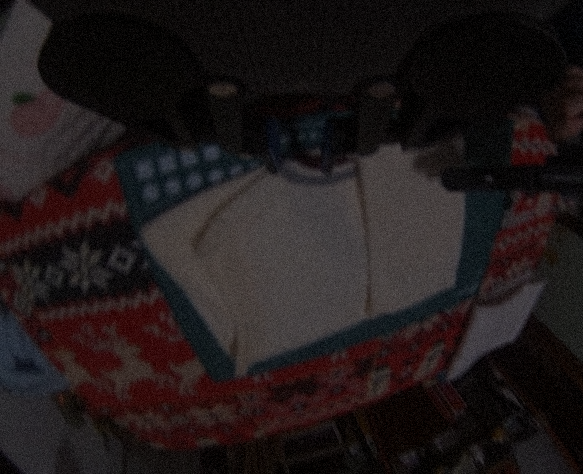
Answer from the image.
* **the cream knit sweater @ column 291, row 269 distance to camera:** 24.6 cm
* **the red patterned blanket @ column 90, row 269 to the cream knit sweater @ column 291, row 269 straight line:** 19.9 cm
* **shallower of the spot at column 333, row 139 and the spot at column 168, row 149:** the spot at column 333, row 139
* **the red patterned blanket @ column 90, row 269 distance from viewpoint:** 20.0 cm
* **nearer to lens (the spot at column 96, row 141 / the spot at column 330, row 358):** the spot at column 96, row 141
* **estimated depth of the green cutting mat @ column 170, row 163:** 18.7 cm
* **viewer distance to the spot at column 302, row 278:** 25.5 cm
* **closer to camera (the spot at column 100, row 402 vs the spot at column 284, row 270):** the spot at column 284, row 270
